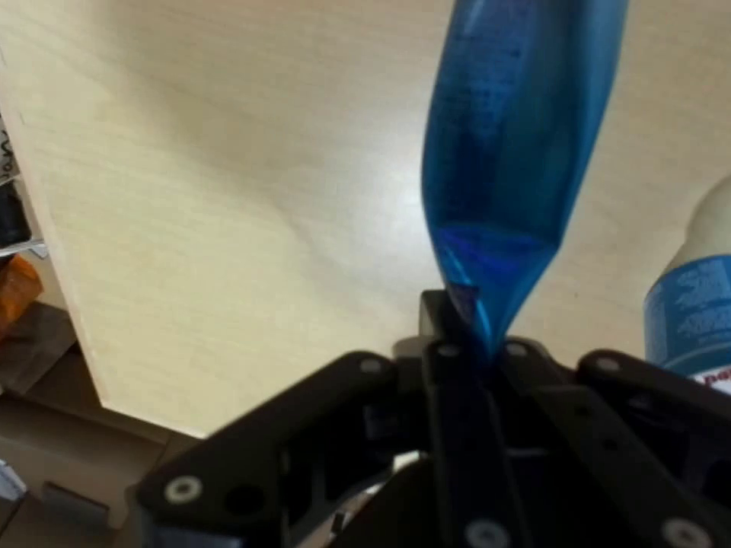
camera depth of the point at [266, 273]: 367 mm
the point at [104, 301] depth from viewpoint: 432 mm
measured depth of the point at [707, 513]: 75 mm
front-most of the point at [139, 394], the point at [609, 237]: the point at [609, 237]
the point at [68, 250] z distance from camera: 402 mm
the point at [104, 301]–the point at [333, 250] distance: 210 mm
